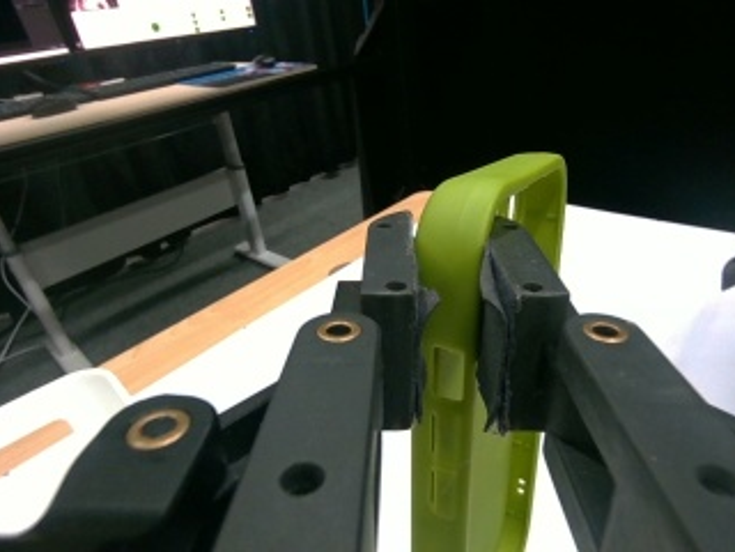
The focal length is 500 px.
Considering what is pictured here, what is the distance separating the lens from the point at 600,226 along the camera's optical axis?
56.2 cm

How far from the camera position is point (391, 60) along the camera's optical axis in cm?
148.5

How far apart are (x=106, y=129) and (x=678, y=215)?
122.9cm

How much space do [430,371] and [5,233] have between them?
1.674 m

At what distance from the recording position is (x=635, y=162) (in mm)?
1071

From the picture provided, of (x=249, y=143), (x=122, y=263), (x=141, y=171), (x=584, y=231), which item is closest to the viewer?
(x=584, y=231)

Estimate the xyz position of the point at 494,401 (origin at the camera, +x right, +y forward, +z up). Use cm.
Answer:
(2.3, 8.8, -2.3)

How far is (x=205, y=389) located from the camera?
1.364ft

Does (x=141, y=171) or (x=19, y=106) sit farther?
(x=141, y=171)

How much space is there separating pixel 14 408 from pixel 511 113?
1279 millimetres

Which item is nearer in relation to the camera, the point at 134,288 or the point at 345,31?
the point at 134,288

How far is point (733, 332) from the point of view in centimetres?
38.3

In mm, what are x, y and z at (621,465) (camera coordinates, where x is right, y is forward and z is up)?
(30, 57, -22)

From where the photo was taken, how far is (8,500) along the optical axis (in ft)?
0.950

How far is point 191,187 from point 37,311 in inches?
24.66

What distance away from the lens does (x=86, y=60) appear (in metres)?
1.616

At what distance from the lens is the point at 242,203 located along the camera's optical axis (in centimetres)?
193.2

